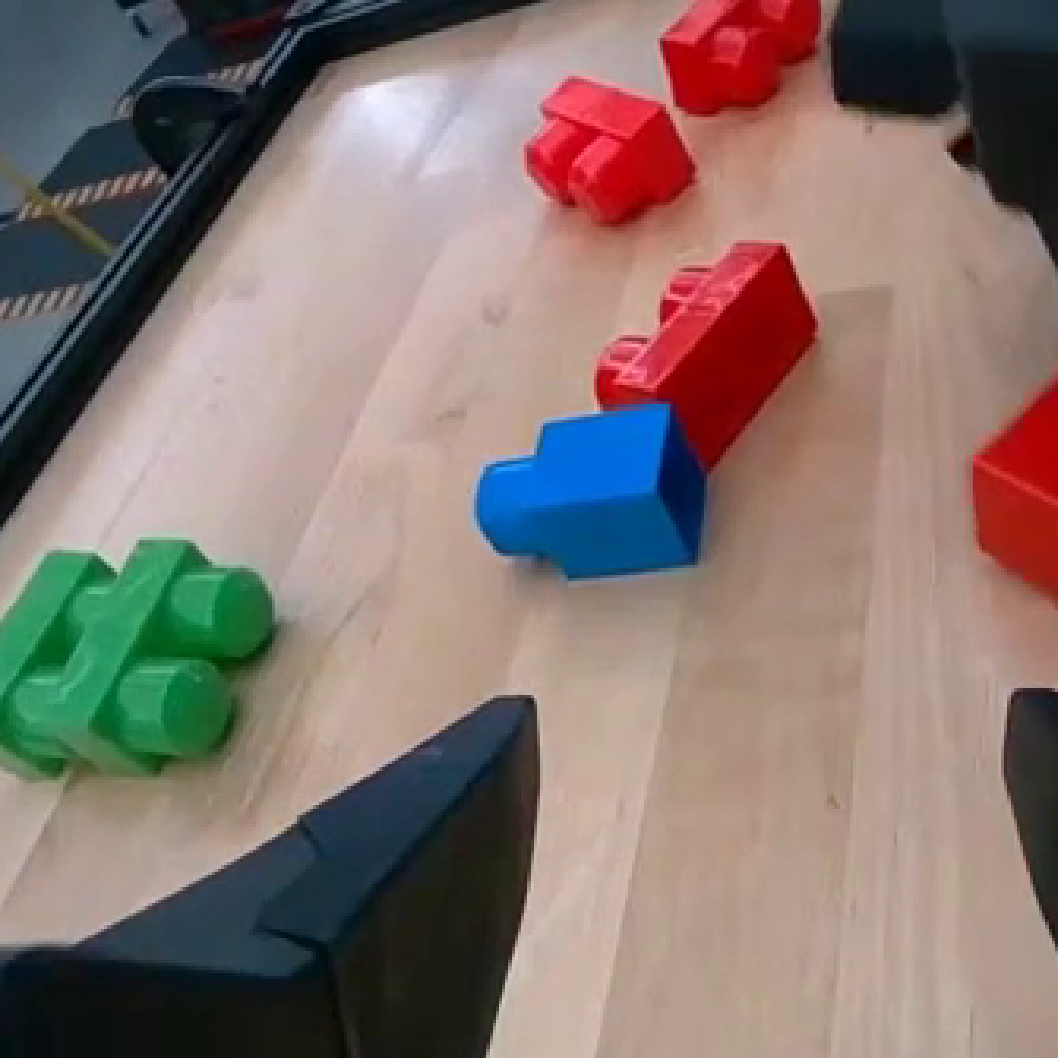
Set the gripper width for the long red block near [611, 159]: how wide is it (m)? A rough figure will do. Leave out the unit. 0.06
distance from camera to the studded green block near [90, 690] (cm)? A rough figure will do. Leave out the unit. 28
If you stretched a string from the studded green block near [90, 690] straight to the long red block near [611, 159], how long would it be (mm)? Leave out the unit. 247
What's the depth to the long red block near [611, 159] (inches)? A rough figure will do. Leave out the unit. 15
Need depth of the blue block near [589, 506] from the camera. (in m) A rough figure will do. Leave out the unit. 0.26
